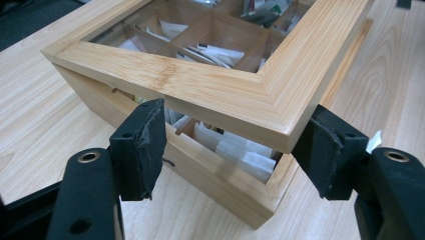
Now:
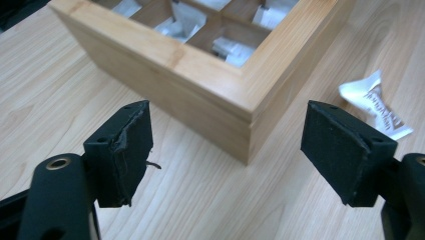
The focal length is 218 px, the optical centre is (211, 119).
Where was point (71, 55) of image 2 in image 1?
[60, 94]
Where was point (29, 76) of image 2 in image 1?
[10, 117]
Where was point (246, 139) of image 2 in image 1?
[263, 217]
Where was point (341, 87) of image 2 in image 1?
hidden
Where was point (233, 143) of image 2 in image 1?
[244, 212]
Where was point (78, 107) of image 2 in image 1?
[68, 156]
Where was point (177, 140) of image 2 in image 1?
[180, 199]
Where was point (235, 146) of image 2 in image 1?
[246, 215]
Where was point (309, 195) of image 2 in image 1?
out of view
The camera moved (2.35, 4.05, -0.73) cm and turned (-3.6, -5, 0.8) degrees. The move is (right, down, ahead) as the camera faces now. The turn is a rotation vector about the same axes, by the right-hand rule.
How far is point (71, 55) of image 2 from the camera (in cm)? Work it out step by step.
Same point in image 1: (60, 94)
Lens distortion: small
Corrected for the turn = (60, 94) rotated by (3.6, 5, -0.8) degrees = (85, 84)
Disparity in y = 84 - 55 = 29 px
Pixels from centre = 84 - 119 = -35 px
Depth = (focal length · move down - pixels from centre · move ahead) / disparity = (218 · 4.05 - (-35) · (-0.73)) / 29 = (882.9 - 25.55) / 29 = 857.35 / 29 = 29.6 cm
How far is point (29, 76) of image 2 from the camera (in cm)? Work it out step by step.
Same point in image 1: (10, 117)
Lens distortion: small
Corrected for the turn = (10, 117) rotated by (3.6, 5, -0.8) degrees = (42, 106)
Disparity in y = 106 - 76 = 30 px
Pixels from centre = 106 - 119 = -13 px
Depth = (focal length · move down - pixels from centre · move ahead) / disparity = (218 · 4.05 - (-13) · (-0.73)) / 30 = (882.9 - 9.49) / 30 = 873.41 / 30 = 29.1 cm
